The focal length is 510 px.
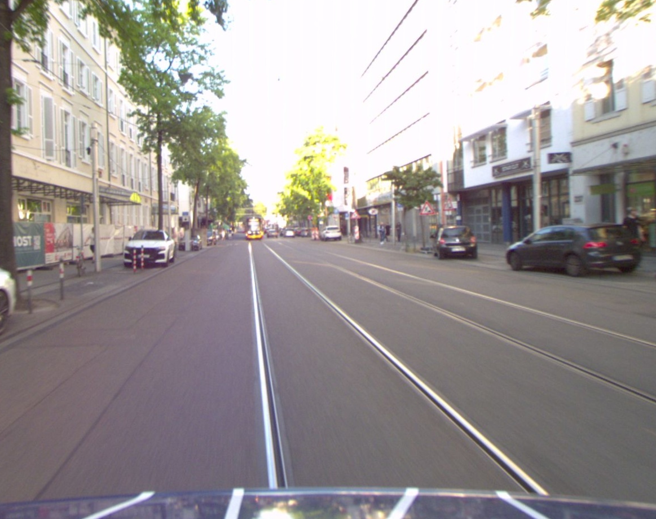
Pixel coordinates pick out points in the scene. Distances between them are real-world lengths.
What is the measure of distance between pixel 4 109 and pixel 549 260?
15.4 m

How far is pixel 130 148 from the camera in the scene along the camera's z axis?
125ft

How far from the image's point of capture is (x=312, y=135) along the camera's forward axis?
6408 cm

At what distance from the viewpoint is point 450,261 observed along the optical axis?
77.9 feet

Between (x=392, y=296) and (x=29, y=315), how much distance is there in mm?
7895

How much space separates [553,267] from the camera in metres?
16.6

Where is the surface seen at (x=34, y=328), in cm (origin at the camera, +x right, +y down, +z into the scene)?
(-538, 127, 865)

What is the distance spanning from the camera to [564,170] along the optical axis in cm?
2424

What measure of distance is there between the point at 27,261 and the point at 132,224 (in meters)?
20.8

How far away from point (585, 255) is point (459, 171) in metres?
21.5

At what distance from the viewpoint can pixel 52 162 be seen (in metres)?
22.0

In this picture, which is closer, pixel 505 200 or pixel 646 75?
pixel 646 75

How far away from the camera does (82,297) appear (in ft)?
41.4

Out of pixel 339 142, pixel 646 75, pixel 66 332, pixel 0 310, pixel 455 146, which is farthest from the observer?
pixel 339 142

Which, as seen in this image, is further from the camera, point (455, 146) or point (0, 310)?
point (455, 146)

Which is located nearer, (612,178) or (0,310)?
(0,310)

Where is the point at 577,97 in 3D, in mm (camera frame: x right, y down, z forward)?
(9940, -6728, 22923)

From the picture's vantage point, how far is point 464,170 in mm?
35302

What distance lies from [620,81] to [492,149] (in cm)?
1025

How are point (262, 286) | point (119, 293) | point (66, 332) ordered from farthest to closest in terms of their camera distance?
point (262, 286) → point (119, 293) → point (66, 332)

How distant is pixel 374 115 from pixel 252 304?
47180 mm

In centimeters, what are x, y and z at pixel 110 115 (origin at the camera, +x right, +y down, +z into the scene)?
(-1491, -980, 3250)

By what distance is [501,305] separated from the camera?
36.0 feet
